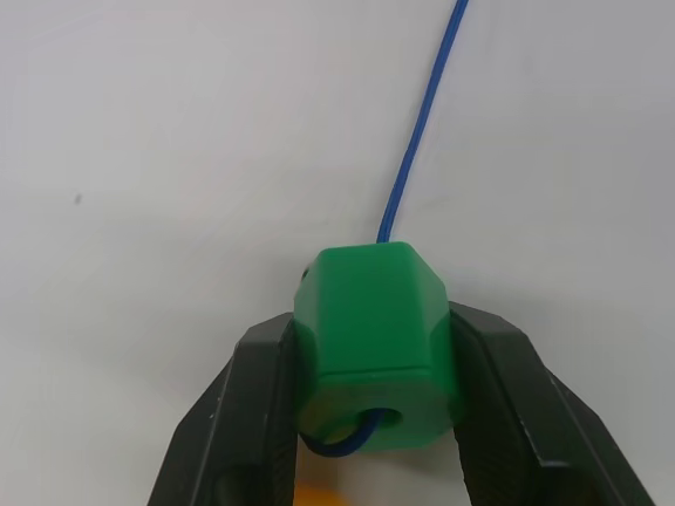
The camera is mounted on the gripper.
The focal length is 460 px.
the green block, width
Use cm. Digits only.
2.7

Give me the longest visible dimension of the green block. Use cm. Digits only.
4.1

